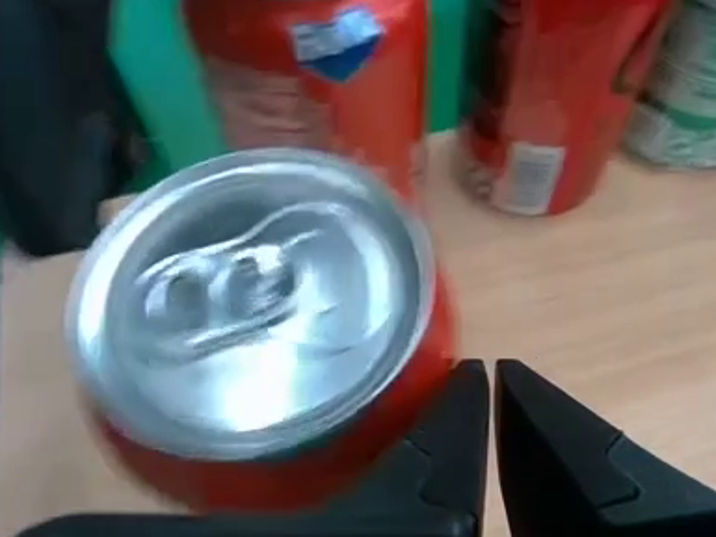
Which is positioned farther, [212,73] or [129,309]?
[212,73]

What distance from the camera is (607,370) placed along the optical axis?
0.21 m

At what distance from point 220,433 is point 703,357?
0.19 m

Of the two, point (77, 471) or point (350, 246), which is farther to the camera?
point (77, 471)

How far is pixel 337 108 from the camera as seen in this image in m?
0.16

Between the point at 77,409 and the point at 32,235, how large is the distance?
0.14 meters

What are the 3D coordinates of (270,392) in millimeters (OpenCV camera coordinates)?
(-13, 19, 94)

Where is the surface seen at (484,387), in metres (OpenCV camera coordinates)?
(0.019, 0.018, 0.090)

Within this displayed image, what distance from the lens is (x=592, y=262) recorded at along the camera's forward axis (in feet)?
0.77

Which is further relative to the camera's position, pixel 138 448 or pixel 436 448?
pixel 138 448

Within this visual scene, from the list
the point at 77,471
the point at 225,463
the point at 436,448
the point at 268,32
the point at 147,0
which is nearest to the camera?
the point at 436,448

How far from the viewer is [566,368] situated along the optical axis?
0.21 meters

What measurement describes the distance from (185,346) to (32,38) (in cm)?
4.8

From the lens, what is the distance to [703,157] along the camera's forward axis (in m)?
0.24

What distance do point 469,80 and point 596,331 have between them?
103 millimetres

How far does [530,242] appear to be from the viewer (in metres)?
0.24

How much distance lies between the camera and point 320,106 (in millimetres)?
156

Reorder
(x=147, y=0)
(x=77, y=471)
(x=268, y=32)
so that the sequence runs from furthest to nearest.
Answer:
(x=147, y=0) → (x=77, y=471) → (x=268, y=32)

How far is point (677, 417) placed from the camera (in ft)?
0.65

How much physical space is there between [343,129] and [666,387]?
145mm

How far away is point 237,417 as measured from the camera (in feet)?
0.30

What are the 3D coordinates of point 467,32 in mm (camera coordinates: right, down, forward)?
(37, -79, 200)

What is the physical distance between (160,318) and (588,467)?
0.226 ft
